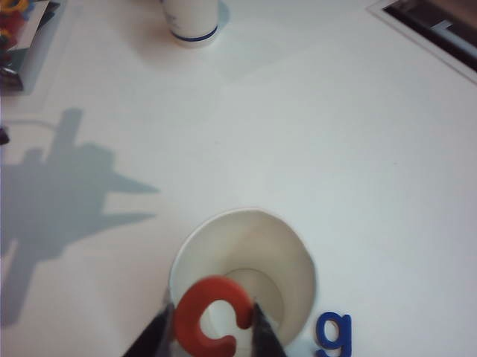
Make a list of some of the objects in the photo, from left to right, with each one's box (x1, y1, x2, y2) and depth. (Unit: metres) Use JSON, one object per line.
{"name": "white cup", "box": [161, 0, 218, 48], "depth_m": 0.349}
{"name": "white paper cup", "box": [169, 209, 317, 356], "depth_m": 0.215}
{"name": "blue plastic letter", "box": [316, 312, 352, 357], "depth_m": 0.221}

